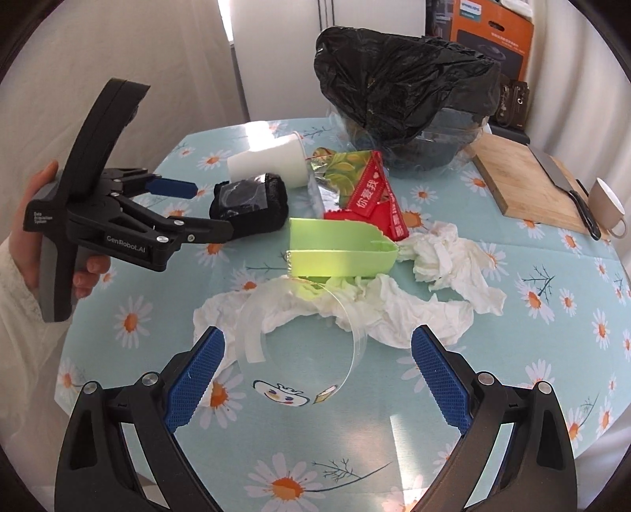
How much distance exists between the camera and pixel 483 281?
0.172m

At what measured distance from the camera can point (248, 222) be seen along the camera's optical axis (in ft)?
0.730

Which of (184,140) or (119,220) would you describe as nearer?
(119,220)

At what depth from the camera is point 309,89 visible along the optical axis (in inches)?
43.00

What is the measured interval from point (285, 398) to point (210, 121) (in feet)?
3.620

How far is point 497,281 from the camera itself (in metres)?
0.203

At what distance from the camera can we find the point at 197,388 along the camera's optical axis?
0.079 metres

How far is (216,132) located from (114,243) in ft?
1.443

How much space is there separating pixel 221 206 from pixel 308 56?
4.063 ft

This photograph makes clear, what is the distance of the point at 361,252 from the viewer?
0.548 feet

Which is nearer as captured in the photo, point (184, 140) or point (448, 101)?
point (448, 101)

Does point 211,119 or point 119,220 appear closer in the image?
point 119,220

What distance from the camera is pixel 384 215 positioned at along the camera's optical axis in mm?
228

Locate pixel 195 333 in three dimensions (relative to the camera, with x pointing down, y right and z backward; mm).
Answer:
(64, -107, -193)

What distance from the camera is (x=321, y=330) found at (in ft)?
0.639

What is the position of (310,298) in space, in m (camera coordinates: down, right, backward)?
(0.027, -0.003, -0.182)

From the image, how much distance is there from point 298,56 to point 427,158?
1.178 metres
